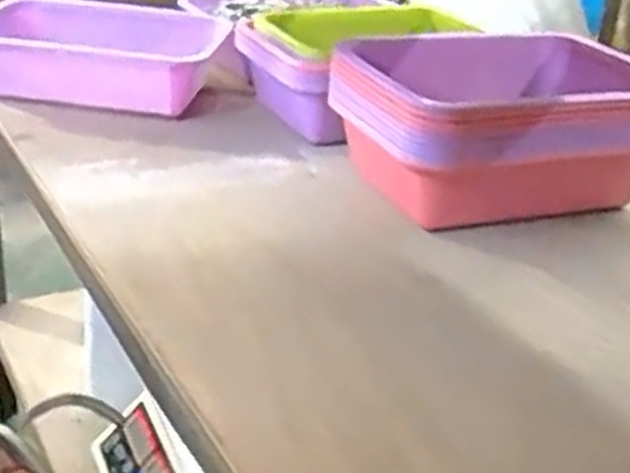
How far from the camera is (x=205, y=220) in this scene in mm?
817

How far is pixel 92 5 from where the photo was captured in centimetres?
115.7

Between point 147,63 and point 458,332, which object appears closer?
point 458,332

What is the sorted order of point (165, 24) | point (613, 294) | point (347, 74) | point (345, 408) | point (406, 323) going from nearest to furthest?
point (345, 408), point (406, 323), point (613, 294), point (347, 74), point (165, 24)

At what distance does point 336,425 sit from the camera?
568 millimetres

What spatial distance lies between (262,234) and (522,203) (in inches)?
9.54

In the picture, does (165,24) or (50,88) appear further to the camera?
(165,24)

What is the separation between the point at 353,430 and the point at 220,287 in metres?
0.182

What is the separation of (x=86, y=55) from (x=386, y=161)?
1.233 feet

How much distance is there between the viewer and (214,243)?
0.775m

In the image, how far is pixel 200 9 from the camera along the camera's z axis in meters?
1.210

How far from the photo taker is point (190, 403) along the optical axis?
57.3 centimetres

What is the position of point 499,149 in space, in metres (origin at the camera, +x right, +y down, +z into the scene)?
(0.155, -0.074, 0.767)

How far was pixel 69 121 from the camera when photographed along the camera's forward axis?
101.5 centimetres

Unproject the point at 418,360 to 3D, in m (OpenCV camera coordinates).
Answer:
(0.073, 0.088, 0.648)

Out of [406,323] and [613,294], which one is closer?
[406,323]

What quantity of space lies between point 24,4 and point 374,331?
699mm

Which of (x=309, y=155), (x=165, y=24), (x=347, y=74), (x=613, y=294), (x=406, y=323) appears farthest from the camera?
(x=165, y=24)

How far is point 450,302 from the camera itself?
28.61 inches

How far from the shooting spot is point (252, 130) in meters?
1.049

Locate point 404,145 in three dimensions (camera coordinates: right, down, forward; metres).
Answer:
(0.077, -0.079, 0.789)

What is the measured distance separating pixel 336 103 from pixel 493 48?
0.185 m

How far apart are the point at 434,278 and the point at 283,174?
245mm
